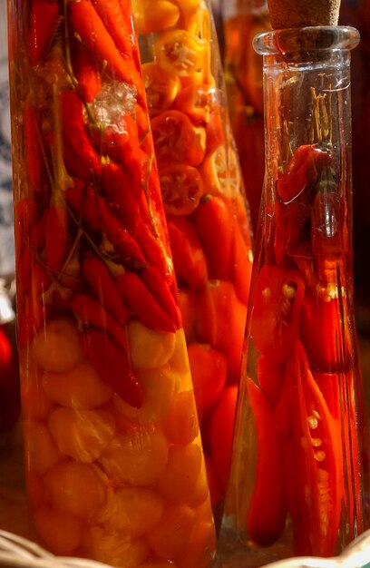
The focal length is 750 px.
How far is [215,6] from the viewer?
2.17ft

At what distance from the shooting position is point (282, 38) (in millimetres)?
349

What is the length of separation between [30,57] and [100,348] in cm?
14

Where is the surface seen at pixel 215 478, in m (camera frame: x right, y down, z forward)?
(0.02, 0.11, 0.44)

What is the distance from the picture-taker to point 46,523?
0.38 metres

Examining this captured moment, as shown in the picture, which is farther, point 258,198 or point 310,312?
point 258,198

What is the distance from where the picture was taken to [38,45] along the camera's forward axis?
34cm

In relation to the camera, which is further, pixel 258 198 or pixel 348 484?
pixel 258 198

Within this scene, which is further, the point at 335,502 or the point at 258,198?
the point at 258,198

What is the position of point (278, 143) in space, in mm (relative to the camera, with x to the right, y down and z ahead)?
(46, -69, 369)

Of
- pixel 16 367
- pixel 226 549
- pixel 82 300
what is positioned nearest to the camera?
pixel 82 300

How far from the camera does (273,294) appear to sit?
1.23 ft

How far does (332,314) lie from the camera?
0.37 meters

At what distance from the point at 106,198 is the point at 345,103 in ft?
0.42

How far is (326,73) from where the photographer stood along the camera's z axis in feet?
1.18

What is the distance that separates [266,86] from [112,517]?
0.22 meters

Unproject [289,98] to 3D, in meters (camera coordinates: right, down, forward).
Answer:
(0.05, -0.09, 0.36)

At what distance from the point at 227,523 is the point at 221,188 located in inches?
7.4

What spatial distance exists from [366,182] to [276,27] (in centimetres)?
40

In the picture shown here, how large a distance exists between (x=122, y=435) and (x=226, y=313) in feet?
0.34

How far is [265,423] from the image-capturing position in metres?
0.39

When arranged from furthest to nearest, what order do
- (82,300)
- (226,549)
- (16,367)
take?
(16,367) > (226,549) > (82,300)

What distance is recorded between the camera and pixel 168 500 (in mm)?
374
